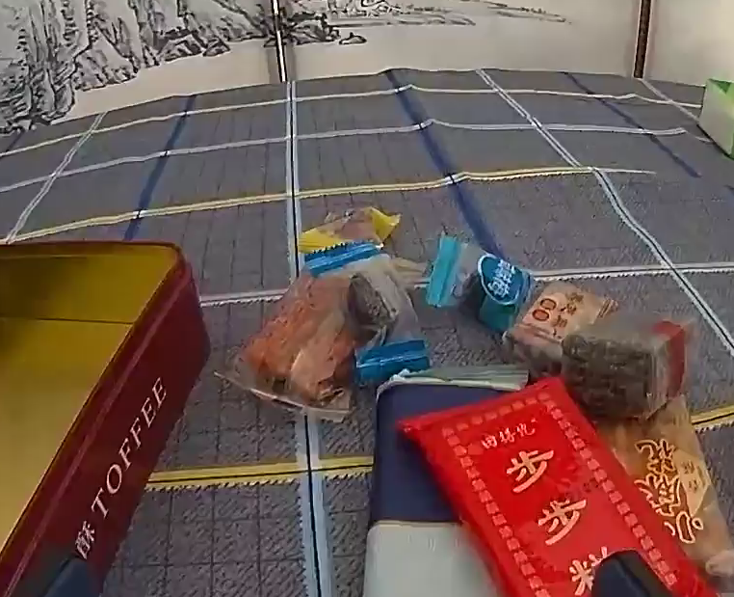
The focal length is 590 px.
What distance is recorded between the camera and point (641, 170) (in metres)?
0.412

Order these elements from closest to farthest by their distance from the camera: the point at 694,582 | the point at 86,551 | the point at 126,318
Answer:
the point at 694,582 → the point at 86,551 → the point at 126,318

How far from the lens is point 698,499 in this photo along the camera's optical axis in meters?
0.164

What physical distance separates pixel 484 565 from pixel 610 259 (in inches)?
8.30

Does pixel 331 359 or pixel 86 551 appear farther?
pixel 331 359

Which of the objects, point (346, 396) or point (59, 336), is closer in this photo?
point (346, 396)

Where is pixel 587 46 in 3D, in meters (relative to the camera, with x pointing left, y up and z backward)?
(-0.300, 0.354, -0.727)

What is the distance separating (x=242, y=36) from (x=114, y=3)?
0.170m

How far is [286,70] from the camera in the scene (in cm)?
72.8

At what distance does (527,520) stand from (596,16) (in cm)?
75.9

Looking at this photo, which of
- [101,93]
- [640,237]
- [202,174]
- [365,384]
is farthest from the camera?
[101,93]

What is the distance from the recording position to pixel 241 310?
0.931 feet

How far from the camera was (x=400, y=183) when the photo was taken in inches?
15.26

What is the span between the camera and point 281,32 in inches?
27.48

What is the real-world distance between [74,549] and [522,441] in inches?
5.64

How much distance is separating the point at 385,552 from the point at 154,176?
1.161 ft

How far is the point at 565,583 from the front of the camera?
0.137 metres

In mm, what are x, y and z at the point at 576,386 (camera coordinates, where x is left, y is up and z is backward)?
(-76, -30, -203)

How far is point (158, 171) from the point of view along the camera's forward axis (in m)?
0.434

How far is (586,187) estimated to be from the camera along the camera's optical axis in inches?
15.03

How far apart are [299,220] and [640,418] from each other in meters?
0.229

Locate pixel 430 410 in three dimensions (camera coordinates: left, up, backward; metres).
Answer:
(-0.022, -0.038, -0.202)

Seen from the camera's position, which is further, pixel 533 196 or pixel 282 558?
pixel 533 196
